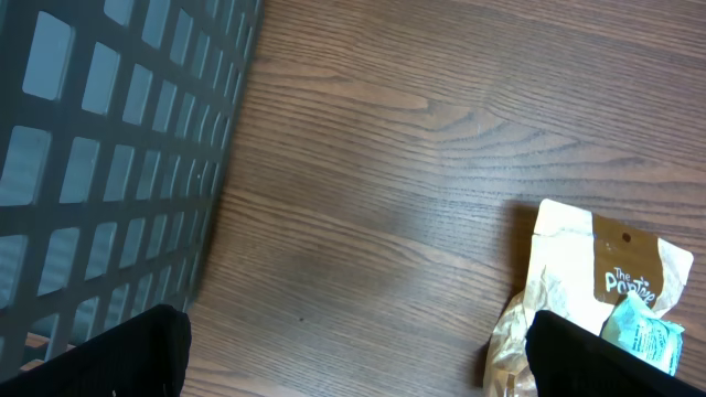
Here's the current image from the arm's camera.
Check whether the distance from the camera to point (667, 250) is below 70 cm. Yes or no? yes
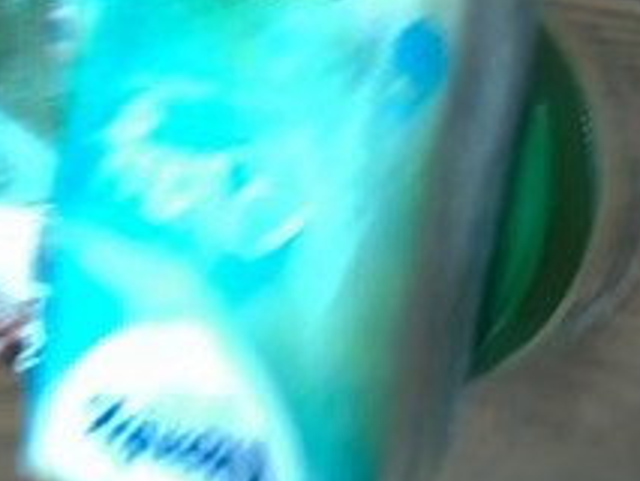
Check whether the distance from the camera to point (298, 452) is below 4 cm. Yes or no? no
